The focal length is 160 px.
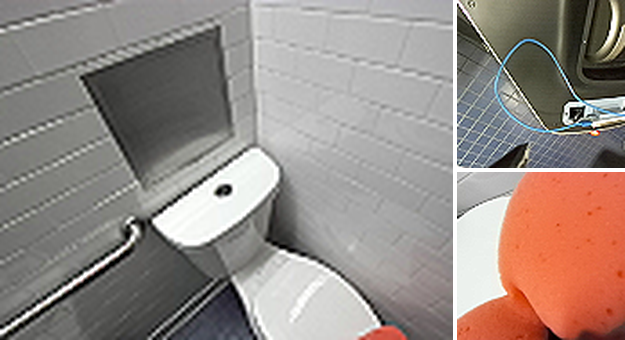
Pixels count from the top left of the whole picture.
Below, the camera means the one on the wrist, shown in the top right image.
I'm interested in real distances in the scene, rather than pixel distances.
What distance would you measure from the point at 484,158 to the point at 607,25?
0.721 meters

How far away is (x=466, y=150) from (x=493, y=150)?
0.353 ft

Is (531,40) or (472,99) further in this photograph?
(472,99)

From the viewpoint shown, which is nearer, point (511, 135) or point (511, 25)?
point (511, 25)

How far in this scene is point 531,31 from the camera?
27.1cm

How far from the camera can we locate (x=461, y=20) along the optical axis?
268 millimetres

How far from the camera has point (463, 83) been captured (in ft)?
1.902

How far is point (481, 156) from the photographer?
70.1 centimetres

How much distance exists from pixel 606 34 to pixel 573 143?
75.9 cm

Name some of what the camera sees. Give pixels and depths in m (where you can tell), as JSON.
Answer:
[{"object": "blue cable", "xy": [504, 65]}, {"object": "floor", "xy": [461, 116], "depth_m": 0.621}]

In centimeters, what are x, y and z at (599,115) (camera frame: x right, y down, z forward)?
(12.9, 6.9, 34.3)

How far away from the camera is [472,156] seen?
686 millimetres

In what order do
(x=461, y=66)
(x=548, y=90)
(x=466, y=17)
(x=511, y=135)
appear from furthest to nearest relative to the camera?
(x=511, y=135) → (x=461, y=66) → (x=548, y=90) → (x=466, y=17)

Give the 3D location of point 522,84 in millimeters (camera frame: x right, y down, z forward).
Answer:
(-34, 2, 295)

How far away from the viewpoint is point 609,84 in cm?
32.5

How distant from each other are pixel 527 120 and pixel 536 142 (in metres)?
0.138

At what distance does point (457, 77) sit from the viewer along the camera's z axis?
0.568 metres

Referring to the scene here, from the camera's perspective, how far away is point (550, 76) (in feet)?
1.004
